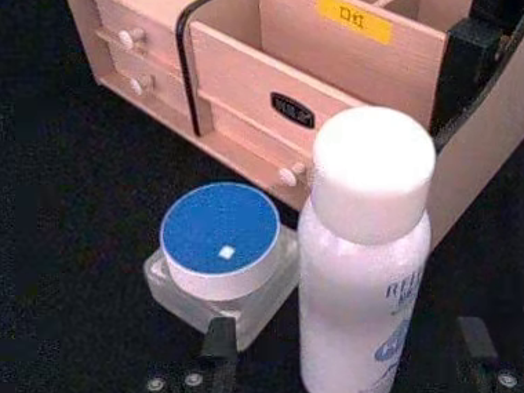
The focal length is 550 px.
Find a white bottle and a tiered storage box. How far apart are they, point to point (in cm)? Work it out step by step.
White bottle: at (359, 288), depth ~ 16.7 cm
Tiered storage box: at (281, 39), depth ~ 34.7 cm
Difference in the image plane ~ 12.3 cm
Depth difference = 34.7 - 16.7 = 18.0 cm
Distance = sqrt(difference in the image plane**2 + depth difference**2) = sqrt(12.3**2 + 18.0**2) = 21.8 cm
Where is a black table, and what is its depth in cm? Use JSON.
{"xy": [7, 246], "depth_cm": 30.2}
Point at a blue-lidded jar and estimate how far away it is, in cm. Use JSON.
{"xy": [222, 246], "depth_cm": 23.7}
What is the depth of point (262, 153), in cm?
34.1
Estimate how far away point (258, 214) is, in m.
0.25
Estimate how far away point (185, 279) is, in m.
0.23
